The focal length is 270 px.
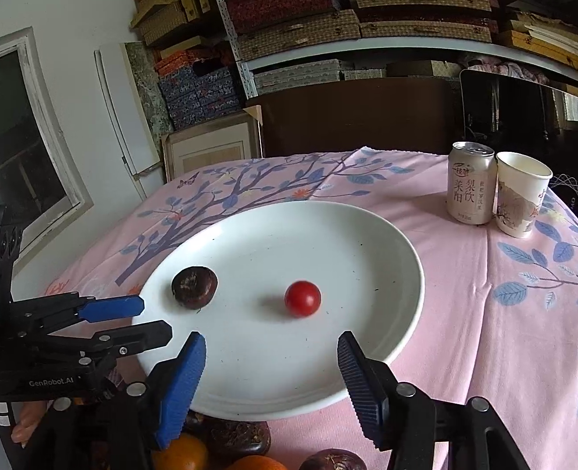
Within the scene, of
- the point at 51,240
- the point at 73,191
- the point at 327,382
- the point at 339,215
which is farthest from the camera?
the point at 73,191

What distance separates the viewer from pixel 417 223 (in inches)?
11.79

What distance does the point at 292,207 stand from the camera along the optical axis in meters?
0.327

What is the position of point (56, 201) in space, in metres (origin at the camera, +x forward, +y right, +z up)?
(1.001, -1.178, 0.219)

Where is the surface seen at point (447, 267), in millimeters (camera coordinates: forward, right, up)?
(229, 154, -27)

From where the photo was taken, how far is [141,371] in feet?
0.644

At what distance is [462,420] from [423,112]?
42.57 inches

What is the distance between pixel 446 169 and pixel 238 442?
0.480 meters

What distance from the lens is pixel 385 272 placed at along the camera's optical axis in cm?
23.0

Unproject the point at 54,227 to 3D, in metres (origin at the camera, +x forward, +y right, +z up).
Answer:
(0.976, -1.167, 0.085)

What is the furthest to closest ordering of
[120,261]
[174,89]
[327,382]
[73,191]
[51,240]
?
1. [174,89]
2. [73,191]
3. [51,240]
4. [120,261]
5. [327,382]

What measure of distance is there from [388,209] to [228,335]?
24.9 cm

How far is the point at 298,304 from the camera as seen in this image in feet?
0.662

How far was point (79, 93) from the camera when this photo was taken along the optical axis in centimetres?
92.5

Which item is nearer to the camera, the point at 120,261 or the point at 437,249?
the point at 437,249

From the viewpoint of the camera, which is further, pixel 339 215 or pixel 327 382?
pixel 339 215

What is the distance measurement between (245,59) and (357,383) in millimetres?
1312

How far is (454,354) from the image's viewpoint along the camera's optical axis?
0.155 metres

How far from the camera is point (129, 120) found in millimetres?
1224

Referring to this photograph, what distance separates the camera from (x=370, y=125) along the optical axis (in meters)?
0.999

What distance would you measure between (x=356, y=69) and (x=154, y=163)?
1.206 meters

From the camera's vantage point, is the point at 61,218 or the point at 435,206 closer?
the point at 435,206

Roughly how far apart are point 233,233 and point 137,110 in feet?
4.663
